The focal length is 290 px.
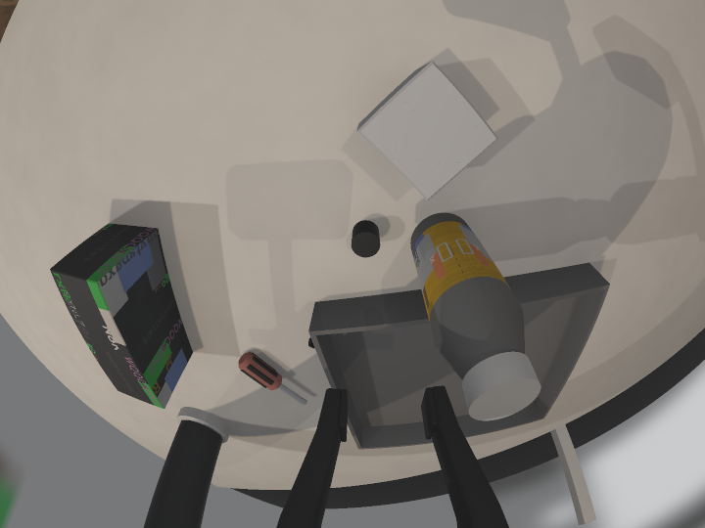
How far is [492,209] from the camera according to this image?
187mm

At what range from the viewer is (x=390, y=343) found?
0.254m

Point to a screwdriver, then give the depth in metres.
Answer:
(264, 374), 0.267 metres

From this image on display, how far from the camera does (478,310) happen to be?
0.111 meters

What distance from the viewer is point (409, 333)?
247 millimetres

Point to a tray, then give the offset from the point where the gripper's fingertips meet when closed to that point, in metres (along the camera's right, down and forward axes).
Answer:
(414, 363), offset (0.047, 0.042, 0.159)

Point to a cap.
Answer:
(365, 239)

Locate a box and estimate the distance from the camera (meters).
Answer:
[126, 310], 0.170 meters

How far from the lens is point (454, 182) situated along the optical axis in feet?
0.586

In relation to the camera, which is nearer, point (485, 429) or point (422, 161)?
point (422, 161)

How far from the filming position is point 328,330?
0.205m

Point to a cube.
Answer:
(427,130)

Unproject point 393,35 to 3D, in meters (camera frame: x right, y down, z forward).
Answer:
(0.023, -0.132, 0.132)

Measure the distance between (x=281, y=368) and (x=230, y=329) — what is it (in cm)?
6.9

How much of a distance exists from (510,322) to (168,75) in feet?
0.802

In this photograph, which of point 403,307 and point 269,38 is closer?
point 269,38

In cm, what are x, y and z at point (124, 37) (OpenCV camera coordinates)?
(-16.6, -16.5, 12.0)

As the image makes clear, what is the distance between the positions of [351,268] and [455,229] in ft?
0.275

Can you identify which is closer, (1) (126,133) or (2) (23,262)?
(1) (126,133)

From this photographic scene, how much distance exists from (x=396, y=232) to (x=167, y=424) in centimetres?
55.5

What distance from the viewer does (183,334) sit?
262 mm

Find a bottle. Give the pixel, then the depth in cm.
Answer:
[473,318], 11.1 cm

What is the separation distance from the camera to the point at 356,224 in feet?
0.641
